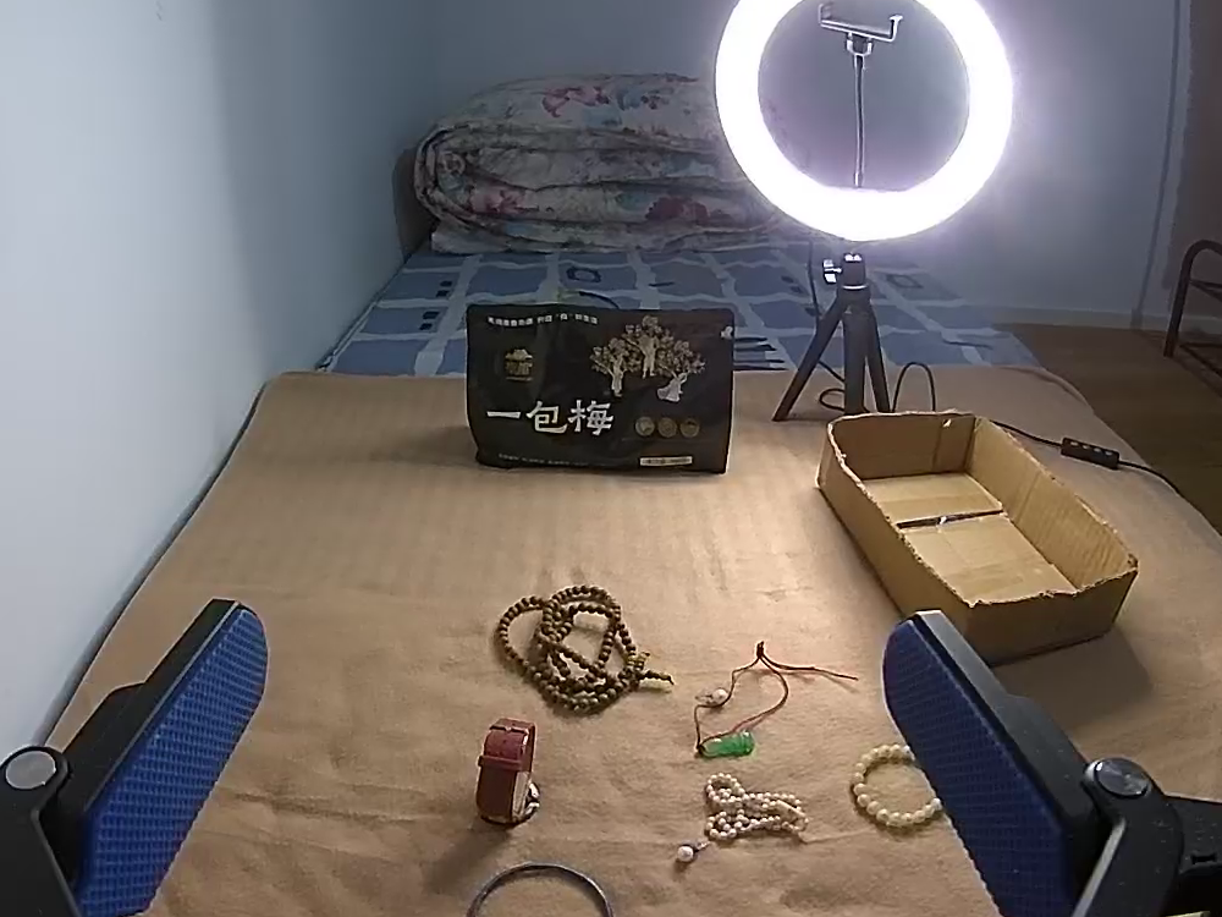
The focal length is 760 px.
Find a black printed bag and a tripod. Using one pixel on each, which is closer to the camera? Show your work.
Black printed bag: at (603, 389), depth ≈ 65.8 cm
Tripod: at (862, 93), depth ≈ 55.8 cm
Comparison: 55.8 < 65.8
Closer: tripod
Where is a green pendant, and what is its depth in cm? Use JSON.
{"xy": [726, 746], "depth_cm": 39.6}
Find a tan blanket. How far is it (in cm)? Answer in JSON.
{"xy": [346, 558], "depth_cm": 55.7}
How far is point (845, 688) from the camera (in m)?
0.427
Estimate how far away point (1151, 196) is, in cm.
175.7
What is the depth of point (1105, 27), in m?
1.547
